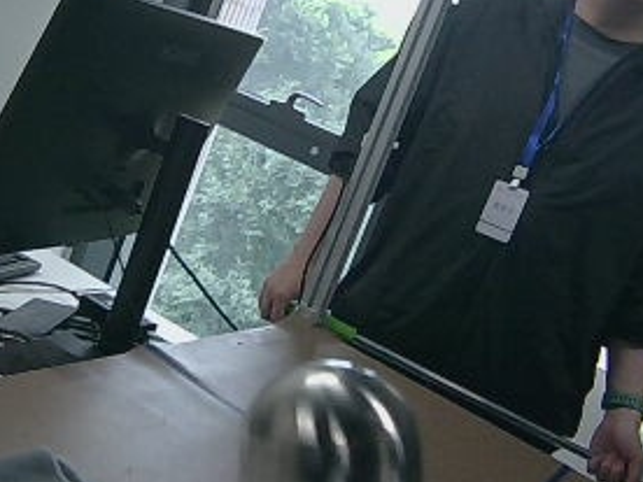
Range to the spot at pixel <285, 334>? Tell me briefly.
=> Close to 1437 mm.
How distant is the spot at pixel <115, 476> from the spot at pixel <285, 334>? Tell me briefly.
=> 583 mm or so.
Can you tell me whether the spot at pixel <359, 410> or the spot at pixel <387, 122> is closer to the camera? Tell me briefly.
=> Going with the spot at pixel <359, 410>.
